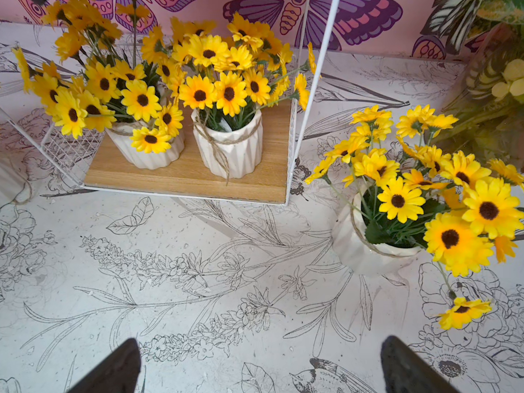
In the pointing direction, the distance still to close between the jaws and the white sunflower pot @ [372, 259] is 15.3 cm.
In the pointing direction, the distance still to close between the jaws and the twine @ [219, 155] is 24.3 cm.
In the pointing direction, the distance still to close between the jaws and the foliage pot @ [520, 126] is 23.7 cm.
